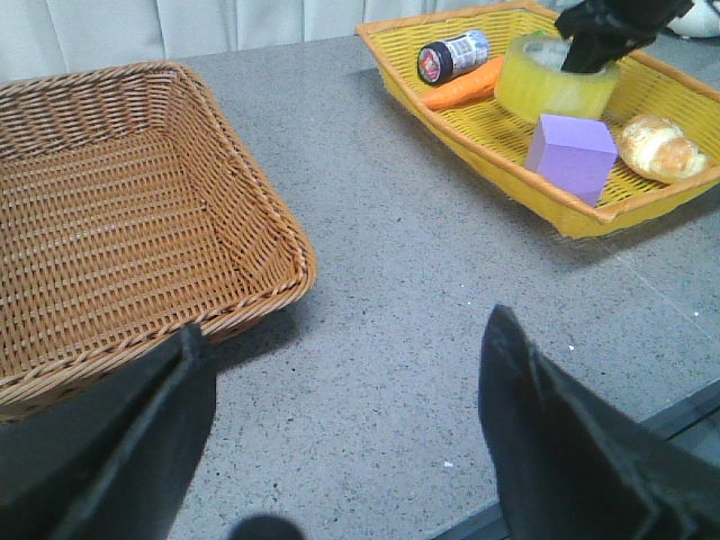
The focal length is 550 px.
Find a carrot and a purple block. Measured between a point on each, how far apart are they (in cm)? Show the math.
Carrot: pixel (476, 84), depth ≈ 63.4 cm
Purple block: pixel (574, 152), depth ≈ 47.0 cm
Offset in the image plane ≈ 11.6 cm
Depth offset = 63.4 − 47.0 = 16.4 cm
Total distance = √(offset in the image plane² + depth offset²) = √(11.6² + 16.4²) = 20.1 cm
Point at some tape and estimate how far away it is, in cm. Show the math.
Position in the image: (533, 87)
Edges: (504, 62), (604, 107)
Span in the image = √((604 − 504)² + (107 − 62)²) = 110 px
Actual span ≈ 10.7 cm
Distance from the camera = focal length × actual span ÷ span in the image = 550 × 10.7 ÷ 110 = 53.5 cm
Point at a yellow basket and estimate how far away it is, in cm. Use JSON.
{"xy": [390, 38], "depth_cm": 65.8}
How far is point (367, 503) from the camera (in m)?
0.32
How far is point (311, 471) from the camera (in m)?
0.33
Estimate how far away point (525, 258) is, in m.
0.48
